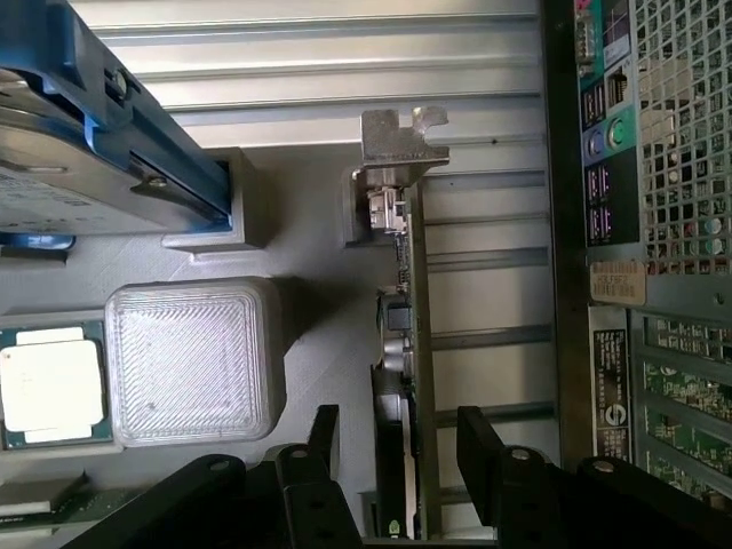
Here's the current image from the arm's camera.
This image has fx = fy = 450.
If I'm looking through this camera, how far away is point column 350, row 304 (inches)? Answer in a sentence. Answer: Point column 350, row 304 lies at roughly 8.5 inches from the camera.
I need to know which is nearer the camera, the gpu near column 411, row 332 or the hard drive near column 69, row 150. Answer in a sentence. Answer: Checking the gpu near column 411, row 332 against the hard drive near column 69, row 150, the one with less depth is the hard drive.
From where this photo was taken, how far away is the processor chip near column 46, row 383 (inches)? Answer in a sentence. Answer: Relative to the camera, the processor chip near column 46, row 383 sits at a depth of 7.6 inches.
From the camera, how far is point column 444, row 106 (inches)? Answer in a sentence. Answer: The distance between the camera and point column 444, row 106 comes out to 8.8 inches.
